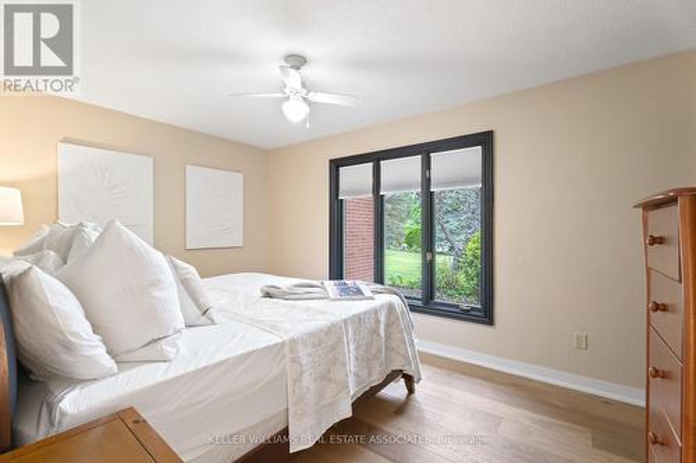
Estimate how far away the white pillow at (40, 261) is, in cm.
129.8
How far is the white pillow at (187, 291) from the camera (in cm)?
163.7
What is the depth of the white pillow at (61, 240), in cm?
147.4
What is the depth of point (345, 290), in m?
2.295
